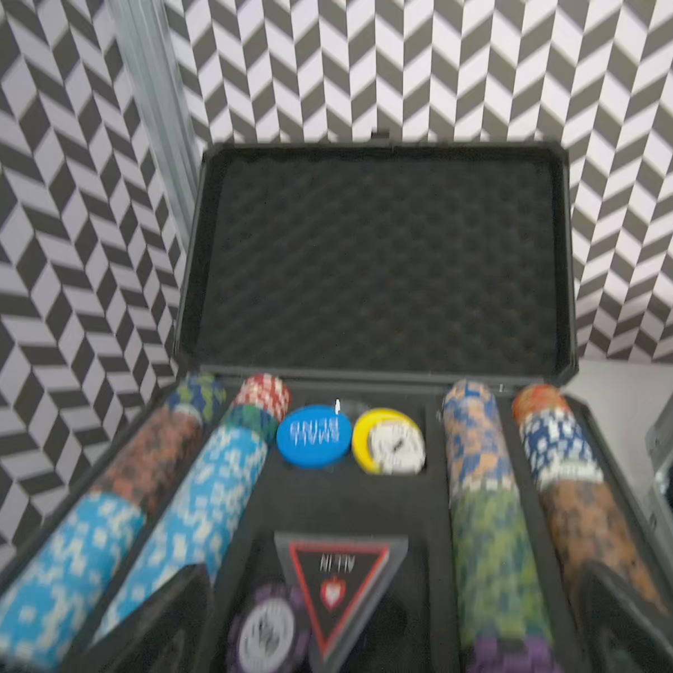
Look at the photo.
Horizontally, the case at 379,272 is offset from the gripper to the right.
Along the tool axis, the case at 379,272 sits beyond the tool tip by 267 mm.
